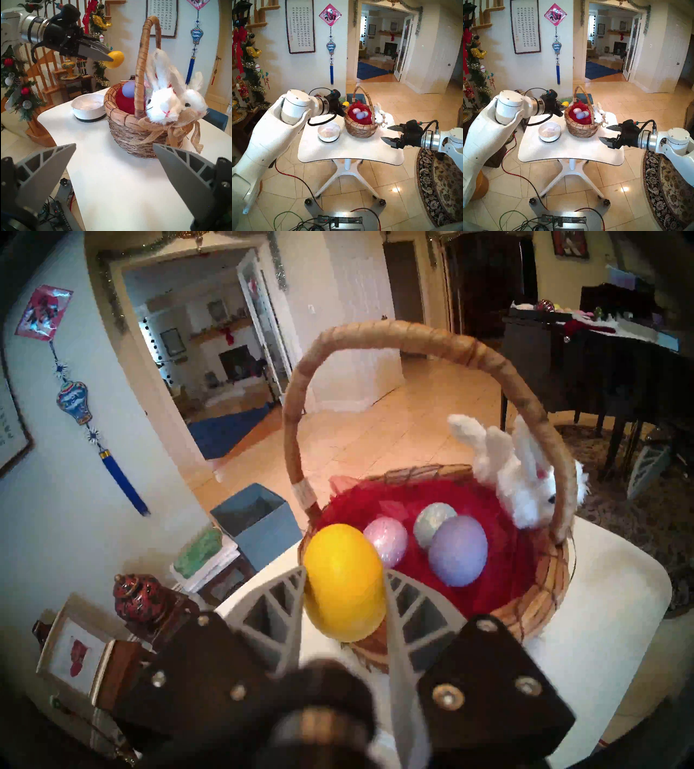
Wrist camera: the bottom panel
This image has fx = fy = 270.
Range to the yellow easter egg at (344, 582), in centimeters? The depth is 11.6 cm.
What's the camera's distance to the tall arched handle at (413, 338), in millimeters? 129 mm.
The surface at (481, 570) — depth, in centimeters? About 17.6 cm from the camera.
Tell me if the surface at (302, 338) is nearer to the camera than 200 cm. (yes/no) No.
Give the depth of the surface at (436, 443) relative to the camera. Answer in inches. It's about 84.8 in away.
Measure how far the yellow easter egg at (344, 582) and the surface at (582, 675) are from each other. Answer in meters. Roughly 0.280 m.
